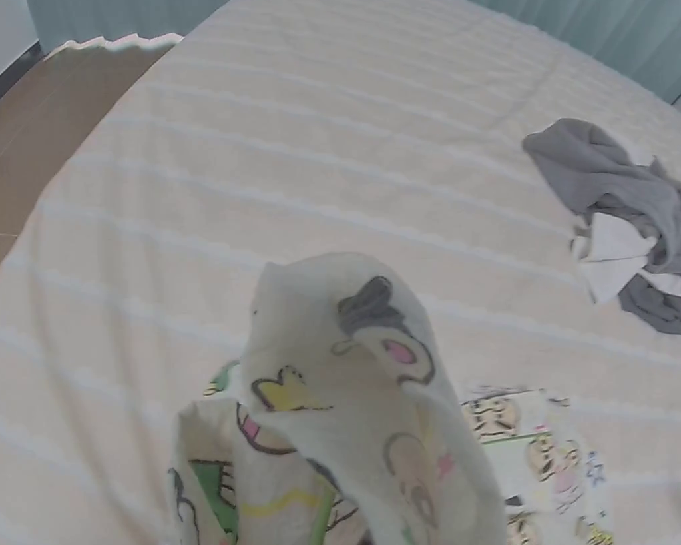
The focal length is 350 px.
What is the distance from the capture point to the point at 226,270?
0.328 meters

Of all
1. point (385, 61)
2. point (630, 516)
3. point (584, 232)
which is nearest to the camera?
point (630, 516)

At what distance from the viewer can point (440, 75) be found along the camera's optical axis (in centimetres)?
55.8

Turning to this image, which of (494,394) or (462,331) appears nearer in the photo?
(494,394)

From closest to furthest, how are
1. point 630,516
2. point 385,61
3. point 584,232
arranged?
point 630,516 → point 584,232 → point 385,61

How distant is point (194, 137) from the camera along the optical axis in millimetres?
421

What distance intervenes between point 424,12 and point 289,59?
43.5cm

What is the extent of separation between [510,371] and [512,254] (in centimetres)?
14.5

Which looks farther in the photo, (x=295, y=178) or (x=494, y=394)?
(x=295, y=178)

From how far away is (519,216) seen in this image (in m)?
0.401

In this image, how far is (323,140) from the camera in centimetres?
43.1

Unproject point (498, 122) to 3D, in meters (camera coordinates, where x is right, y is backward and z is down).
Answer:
(0.242, -0.504, -0.250)

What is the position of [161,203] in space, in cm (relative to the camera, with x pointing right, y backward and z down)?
(-19.3, -36.5, -7.6)

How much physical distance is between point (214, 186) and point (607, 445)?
504 mm

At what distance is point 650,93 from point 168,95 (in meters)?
1.353

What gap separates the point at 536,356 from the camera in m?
0.302

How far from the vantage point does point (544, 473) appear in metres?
0.227

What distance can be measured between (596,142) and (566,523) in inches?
19.15

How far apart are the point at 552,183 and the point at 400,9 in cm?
58.5

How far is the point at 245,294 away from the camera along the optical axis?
12.47 inches

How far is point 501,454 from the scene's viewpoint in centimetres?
23.6

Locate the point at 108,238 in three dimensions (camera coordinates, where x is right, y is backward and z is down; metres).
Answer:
(-0.242, -0.339, -0.041)

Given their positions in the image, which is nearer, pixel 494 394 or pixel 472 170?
pixel 494 394
